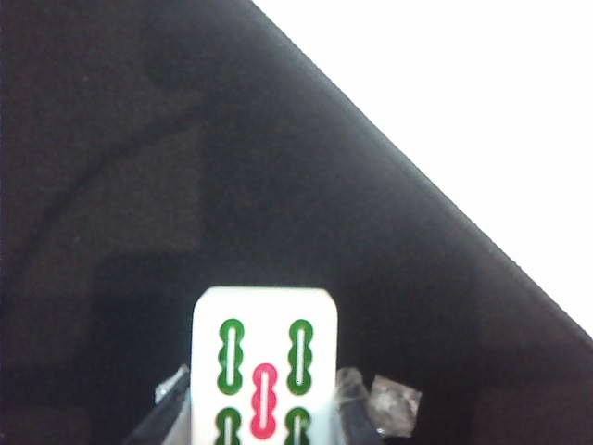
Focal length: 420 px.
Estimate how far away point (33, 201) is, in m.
0.110
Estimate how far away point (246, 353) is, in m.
0.096
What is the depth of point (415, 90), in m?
0.121
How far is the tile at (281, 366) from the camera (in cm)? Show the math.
Physical size ≈ 3.3 cm
Opposite edges: (191, 366), (335, 366)
Apparent size = 335 − 191 = 144 px
Distance = focal length × physical size ÷ apparent size = 420 × 3.3 ÷ 144 = 9.6 cm
